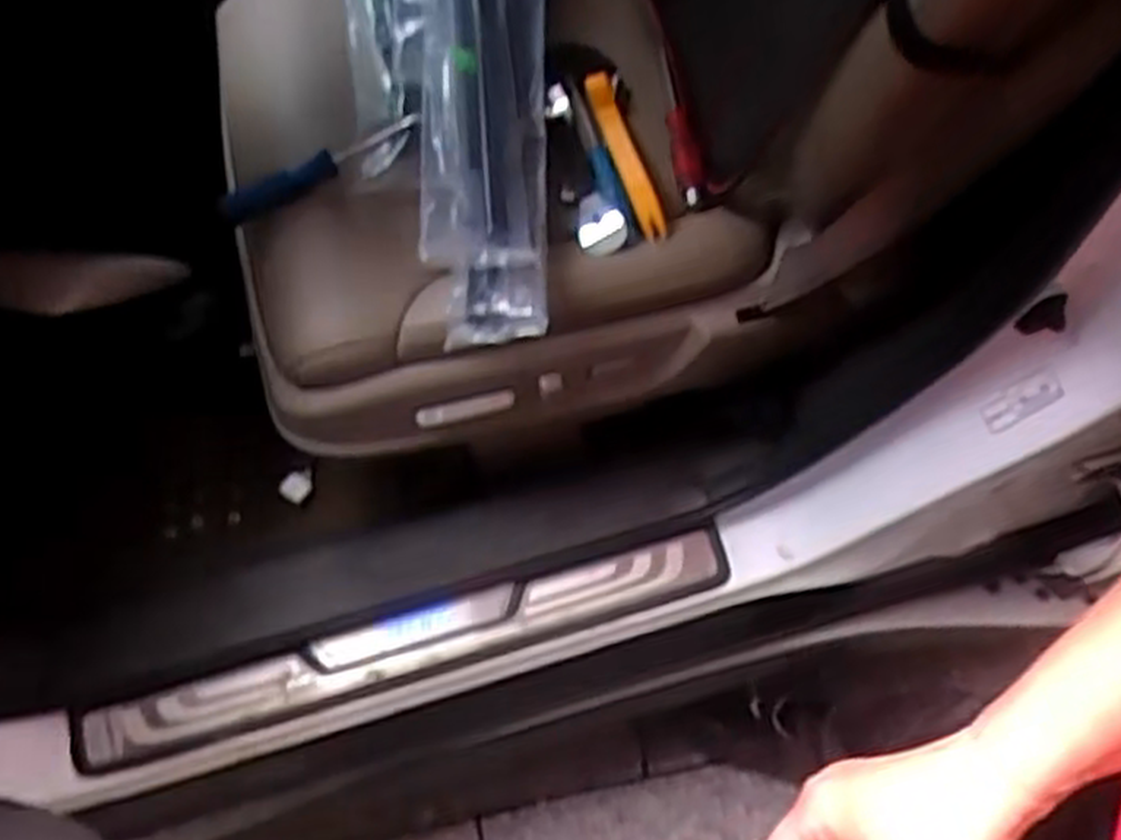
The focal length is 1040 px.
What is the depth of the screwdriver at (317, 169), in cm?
82.8
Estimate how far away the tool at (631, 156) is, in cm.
92.6
